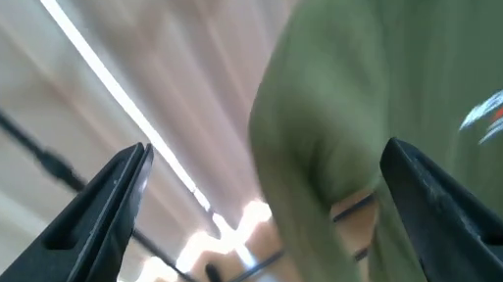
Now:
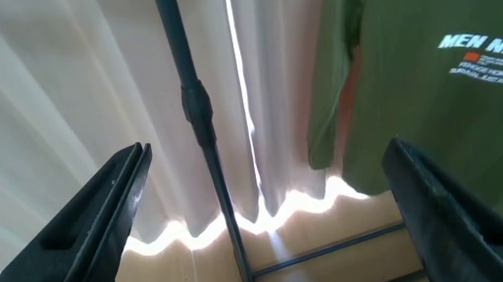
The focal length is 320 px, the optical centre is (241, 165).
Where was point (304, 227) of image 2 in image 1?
[267, 234]
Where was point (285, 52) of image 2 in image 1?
[177, 94]
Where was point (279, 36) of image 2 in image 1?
[166, 84]
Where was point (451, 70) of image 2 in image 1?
moved
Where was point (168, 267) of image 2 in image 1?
out of view
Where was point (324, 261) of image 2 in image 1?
[286, 260]
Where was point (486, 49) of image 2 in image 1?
moved
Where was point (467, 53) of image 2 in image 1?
moved
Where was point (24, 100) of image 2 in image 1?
out of view
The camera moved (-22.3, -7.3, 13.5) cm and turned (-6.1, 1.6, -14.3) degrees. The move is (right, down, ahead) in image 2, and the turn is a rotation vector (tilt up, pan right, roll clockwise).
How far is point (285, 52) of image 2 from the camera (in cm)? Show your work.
In image 1: (177, 94)
Lens distortion: small
Without the rotation = (177, 94) rotated by (6.1, -1.6, 14.3) degrees = (190, 42)
Disparity in x = 190 - 285 = -95 px
Pixels from centre = 190 - 241 = -51 px
Depth = (focal length * move right - pixels from centre * move ahead) / disparity = (320 * (-22.3) - (-51) * 13.5) / (-95) = (-7136 - (-688.5)) / (-95) = -6447.5 / (-95) = 67.9 cm
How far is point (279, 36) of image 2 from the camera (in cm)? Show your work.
In image 1: (166, 84)
Lens distortion: small
Without the rotation = (166, 84) rotated by (6.1, -1.6, 14.3) degrees = (181, 28)
Disparity in x = 181 - 279 = -98 px
Pixels from centre = 181 - 241 = -60 px
Depth = (focal length * move right - pixels from centre * move ahead) / disparity = (320 * (-22.3) - (-60) * 13.5) / (-98) = (-7136 - (-810)) / (-98) = -6326 / (-98) = 64.6 cm
